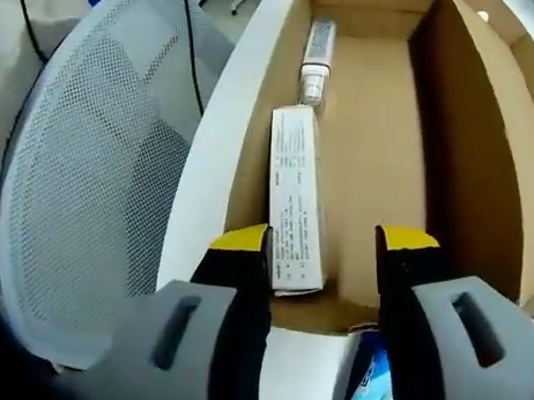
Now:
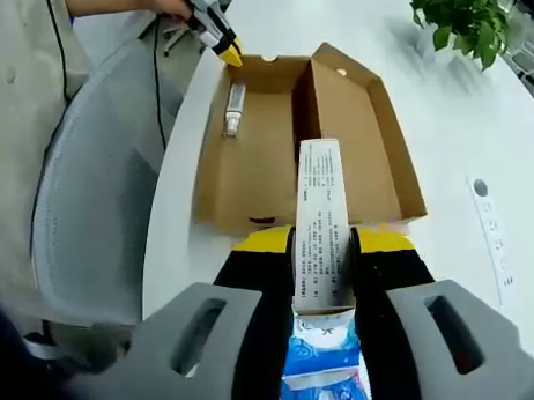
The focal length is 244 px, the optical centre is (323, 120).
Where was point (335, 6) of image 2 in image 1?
out of view
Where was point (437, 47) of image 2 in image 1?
out of view
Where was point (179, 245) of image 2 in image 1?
hidden
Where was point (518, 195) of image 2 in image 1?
out of view
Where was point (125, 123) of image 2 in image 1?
[138, 86]
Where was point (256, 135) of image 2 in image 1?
[355, 105]
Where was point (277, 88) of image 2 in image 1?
[388, 32]
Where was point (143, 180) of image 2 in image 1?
[168, 171]
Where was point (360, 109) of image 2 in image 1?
[514, 75]
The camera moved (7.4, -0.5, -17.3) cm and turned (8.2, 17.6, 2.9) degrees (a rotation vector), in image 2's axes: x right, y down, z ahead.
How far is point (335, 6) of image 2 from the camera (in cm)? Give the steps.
Match in image 1: out of view, so can't triangulate
Depth ≈ 84.5 cm
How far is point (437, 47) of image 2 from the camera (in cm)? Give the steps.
Match in image 1: out of view, so can't triangulate
Depth ≈ 55.9 cm
